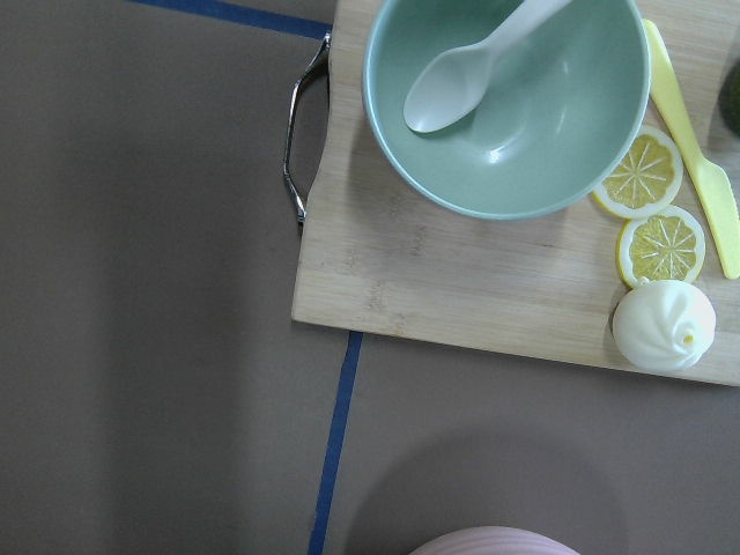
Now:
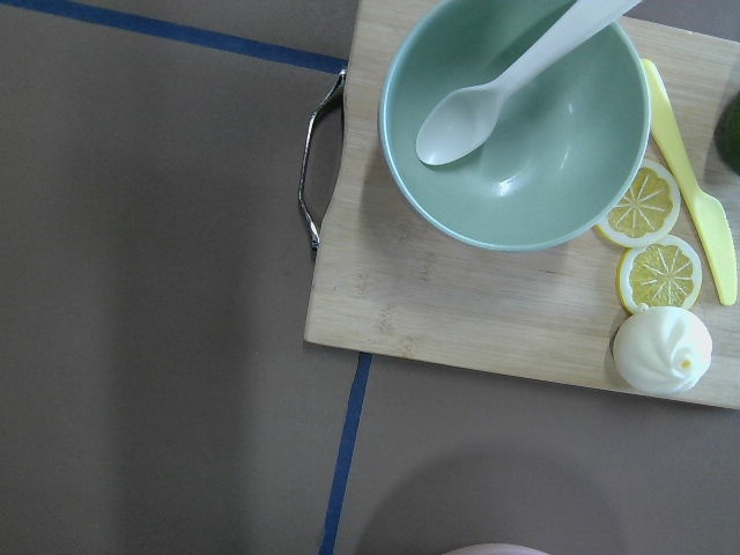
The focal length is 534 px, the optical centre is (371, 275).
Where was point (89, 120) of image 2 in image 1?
[63, 91]
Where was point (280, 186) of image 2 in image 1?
[264, 158]
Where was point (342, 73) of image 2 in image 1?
[327, 38]
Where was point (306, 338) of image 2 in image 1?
[294, 316]
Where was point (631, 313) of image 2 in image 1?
[631, 288]
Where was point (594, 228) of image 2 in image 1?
[592, 197]
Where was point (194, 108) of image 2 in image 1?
[173, 77]
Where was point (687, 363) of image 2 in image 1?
[689, 338]
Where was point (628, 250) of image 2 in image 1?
[628, 222]
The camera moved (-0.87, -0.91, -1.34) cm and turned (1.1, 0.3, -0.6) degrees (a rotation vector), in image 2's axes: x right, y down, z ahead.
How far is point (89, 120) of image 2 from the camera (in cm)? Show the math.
Same point in image 1: (63, 91)
Lens distortion: small
Without the rotation = (63, 91) rotated by (-1.1, -0.3, 0.6) degrees = (63, 99)
Disparity in x = 63 - 89 = -26 px
Pixels from centre = 63 - 371 = -308 px
Depth = (focal length × move right - pixels from centre × move ahead) / disparity = (534 × (-0.87) - (-308) × (-1.34)) / (-26) = (-464.58 - 412.72) / (-26) = -877.3 / (-26) = 33.7 cm
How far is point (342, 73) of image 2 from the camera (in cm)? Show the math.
Same point in image 1: (327, 38)
Lens distortion: small
Without the rotation = (327, 38) rotated by (-1.1, -0.3, 0.6) degrees = (327, 50)
Disparity in y = 50 - 73 = -23 px
Pixels from centre = 50 - 275 = -225 px
Depth = (focal length × move down - pixels from centre × move ahead) / disparity = (534 × (-0.91) - (-225) × (-1.34)) / (-23) = (-485.94 - 301.5) / (-23) = -787.44 / (-23) = 34.2 cm
